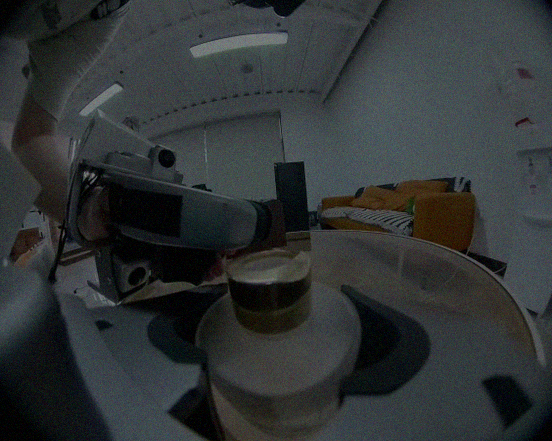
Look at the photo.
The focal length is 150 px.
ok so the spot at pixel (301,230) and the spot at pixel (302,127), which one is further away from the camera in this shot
Of the spot at pixel (301,230) and the spot at pixel (302,127), the one with the larger depth is the spot at pixel (302,127).
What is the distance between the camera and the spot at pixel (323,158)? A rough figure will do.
The spot at pixel (323,158) is at a depth of 3.0 meters.
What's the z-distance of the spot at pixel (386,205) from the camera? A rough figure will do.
The estimated depth of the spot at pixel (386,205) from the camera is 1.3 meters.
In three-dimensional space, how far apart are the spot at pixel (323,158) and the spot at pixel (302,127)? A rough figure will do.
Measured point to point, the spot at pixel (323,158) and the spot at pixel (302,127) are 0.9 meters apart.
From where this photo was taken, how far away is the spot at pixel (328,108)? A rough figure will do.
By my estimate, the spot at pixel (328,108) is 2.8 meters from the camera.
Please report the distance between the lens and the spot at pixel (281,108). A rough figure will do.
The spot at pixel (281,108) is at a depth of 2.9 meters.
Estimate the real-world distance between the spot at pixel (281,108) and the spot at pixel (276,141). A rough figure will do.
Between the spot at pixel (281,108) and the spot at pixel (276,141), the distance is 0.8 meters.
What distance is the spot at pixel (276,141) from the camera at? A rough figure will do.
The range from the camera to the spot at pixel (276,141) is 3.2 meters.
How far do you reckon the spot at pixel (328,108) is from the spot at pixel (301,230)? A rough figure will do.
The direct distance between the spot at pixel (328,108) and the spot at pixel (301,230) works out to 2.9 meters.
